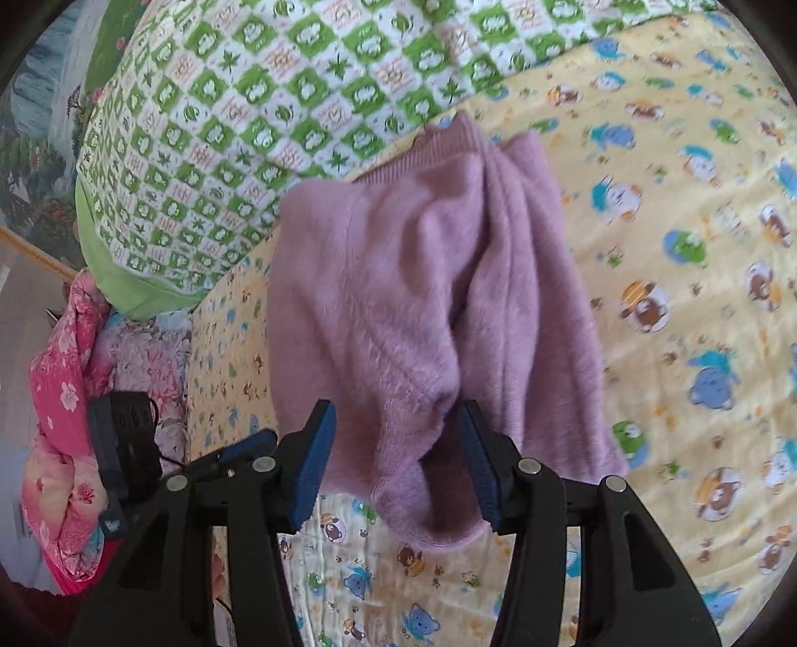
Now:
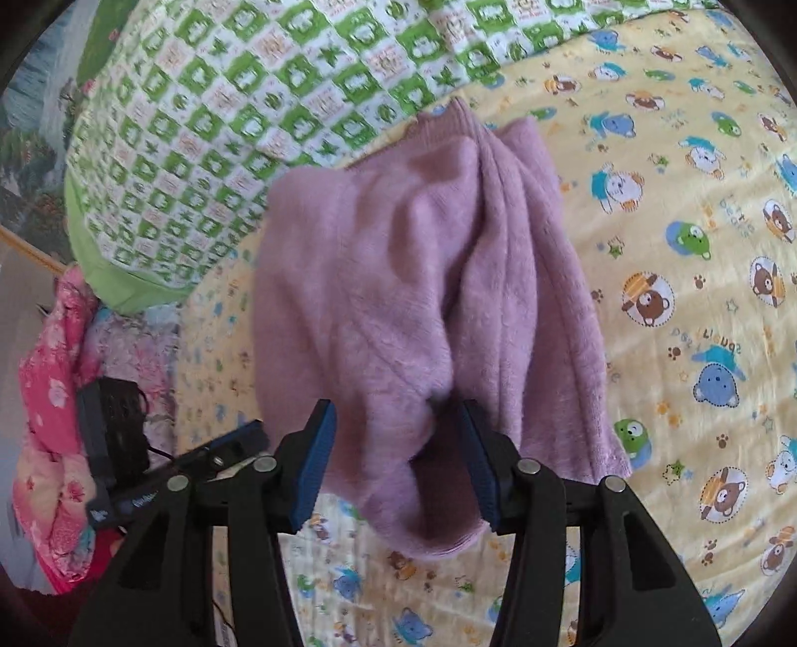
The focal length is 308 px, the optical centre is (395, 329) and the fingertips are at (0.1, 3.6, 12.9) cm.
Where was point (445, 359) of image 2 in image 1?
[453, 365]
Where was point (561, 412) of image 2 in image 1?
[559, 415]
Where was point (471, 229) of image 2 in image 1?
[477, 244]
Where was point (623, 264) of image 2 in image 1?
[622, 273]
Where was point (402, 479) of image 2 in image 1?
[412, 477]
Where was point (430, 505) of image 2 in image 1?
[437, 502]
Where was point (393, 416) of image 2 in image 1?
[404, 418]
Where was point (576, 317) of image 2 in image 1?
[575, 325]
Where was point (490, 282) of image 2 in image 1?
[494, 294]
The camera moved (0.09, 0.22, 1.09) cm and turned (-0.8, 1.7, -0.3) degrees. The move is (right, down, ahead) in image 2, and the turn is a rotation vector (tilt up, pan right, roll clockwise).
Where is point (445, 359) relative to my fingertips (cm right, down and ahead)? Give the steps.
Same point in image 1: (453, 365)
Lens distortion: small
Without the rotation = (453, 365) rotated by (0.8, -1.7, 0.3) degrees = (443, 361)
Parallax in x = 443 - 445 = -2 px, too small to triangulate
Depth by eye ≈ 11.6 cm
Right of the camera = (x - centre x) × depth / focal length = (445 - 395) × 11.6 / 308 = 1.9 cm
Down from the camera = (y - centre y) × depth / focal length = (359 - 329) × 11.6 / 308 = 1.1 cm
From the fingertips = (right, down, depth) - fingertips = (1.9, 1.1, 11.6) - (0.1, 3.6, 12.9) = (1.8, -2.5, -1.3) cm
Between the fingers? no
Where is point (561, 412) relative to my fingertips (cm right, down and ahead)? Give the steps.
Same point in image 1: (559, 415)
Lens distortion: too large to triangulate
Depth by eye ≈ 11.8 cm
Right of the camera ≈ 7.3 cm
Down from the camera ≈ 3.7 cm
From the fingertips = (right, down, depth) - fingertips = (7.3, 3.7, 11.8) - (0.1, 3.6, 12.9) = (7.2, 0.1, -1.1) cm
Between the fingers? no
